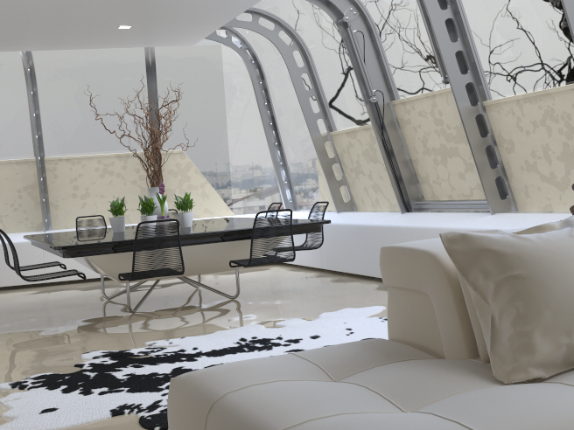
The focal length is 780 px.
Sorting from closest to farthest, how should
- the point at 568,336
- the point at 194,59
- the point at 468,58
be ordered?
the point at 568,336 → the point at 468,58 → the point at 194,59

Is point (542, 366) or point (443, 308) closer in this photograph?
point (542, 366)

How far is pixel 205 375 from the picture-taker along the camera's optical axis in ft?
9.02

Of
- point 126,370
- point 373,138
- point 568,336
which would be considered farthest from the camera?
point 373,138

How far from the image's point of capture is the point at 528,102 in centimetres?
623

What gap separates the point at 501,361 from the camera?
7.88 ft

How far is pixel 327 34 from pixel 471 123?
2.70m

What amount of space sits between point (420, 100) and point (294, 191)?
4.12 metres

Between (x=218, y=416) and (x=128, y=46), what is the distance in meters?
7.56

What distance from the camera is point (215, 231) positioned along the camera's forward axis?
6.90m

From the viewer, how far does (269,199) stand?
1153cm

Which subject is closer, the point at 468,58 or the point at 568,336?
the point at 568,336

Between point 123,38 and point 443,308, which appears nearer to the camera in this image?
point 443,308

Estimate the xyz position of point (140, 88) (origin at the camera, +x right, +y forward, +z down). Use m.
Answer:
(-2.00, 10.72, -1.74)

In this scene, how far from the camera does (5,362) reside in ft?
18.9

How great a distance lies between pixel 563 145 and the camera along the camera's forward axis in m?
6.08

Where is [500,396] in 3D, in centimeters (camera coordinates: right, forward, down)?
(60, 217, 51)

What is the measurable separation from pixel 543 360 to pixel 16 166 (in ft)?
31.2

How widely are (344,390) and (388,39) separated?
596cm

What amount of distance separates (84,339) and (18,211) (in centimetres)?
504

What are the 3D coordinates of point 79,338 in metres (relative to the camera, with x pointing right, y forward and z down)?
(-1.67, 6.46, 1.00)

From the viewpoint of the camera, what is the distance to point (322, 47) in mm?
9089

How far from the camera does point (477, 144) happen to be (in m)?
6.78
